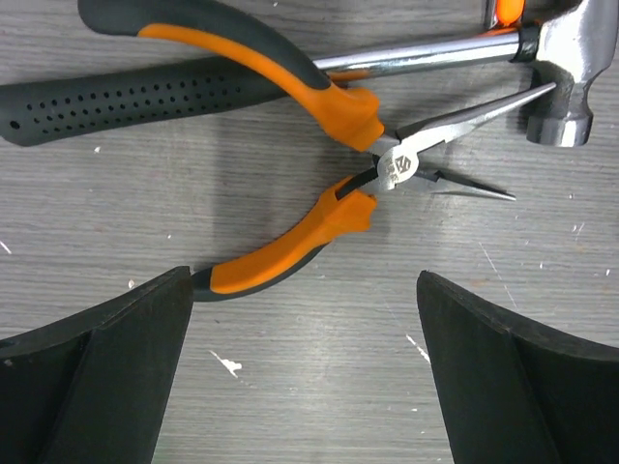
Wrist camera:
Which border of the image, left or right, is farther from the pliers at pixel (209, 24)? right
If a laser dot intended for the pliers at pixel (209, 24) fell on the hammer at pixel (568, 45), would the dot be off to the left or right of where it should be? right
